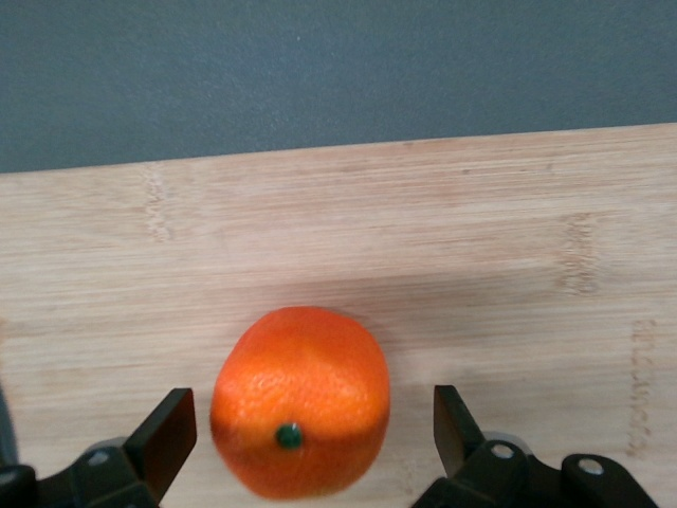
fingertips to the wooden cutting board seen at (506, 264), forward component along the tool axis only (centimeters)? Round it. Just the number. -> 2
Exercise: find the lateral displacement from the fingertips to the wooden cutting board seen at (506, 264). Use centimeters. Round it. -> right by 8
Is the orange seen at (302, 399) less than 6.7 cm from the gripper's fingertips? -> Yes
